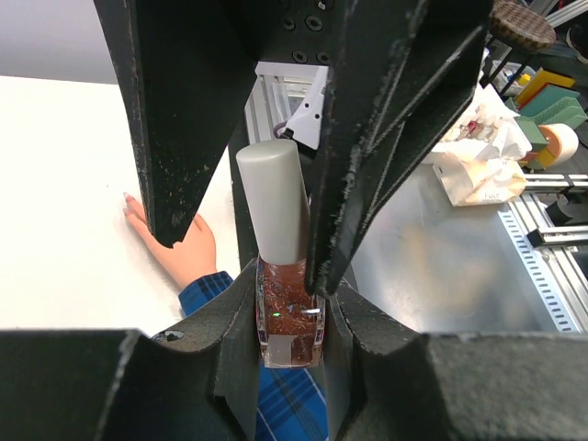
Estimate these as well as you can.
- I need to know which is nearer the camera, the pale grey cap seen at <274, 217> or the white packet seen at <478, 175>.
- The pale grey cap sits closer.
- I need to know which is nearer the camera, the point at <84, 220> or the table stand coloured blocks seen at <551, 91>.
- The point at <84, 220> sits closer.
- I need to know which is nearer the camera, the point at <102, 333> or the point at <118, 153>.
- The point at <102, 333> sits closer.
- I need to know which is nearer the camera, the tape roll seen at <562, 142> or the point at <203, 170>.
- The point at <203, 170> sits closer.
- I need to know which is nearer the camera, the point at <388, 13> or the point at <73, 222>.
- The point at <388, 13> sits closer.
